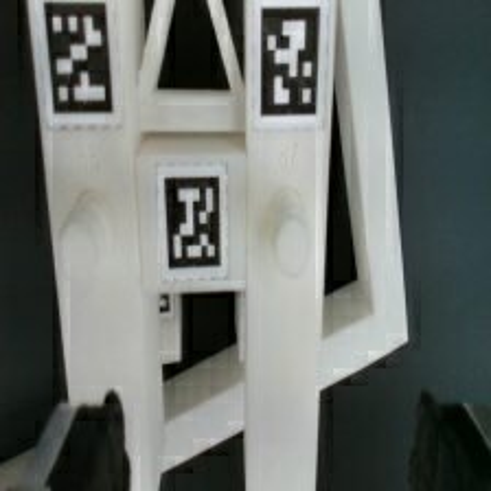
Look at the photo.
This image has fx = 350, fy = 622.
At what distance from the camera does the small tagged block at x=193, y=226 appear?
Roughly 0.130 m from the viewpoint.
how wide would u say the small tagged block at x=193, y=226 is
Somewhere near 0.024 m.
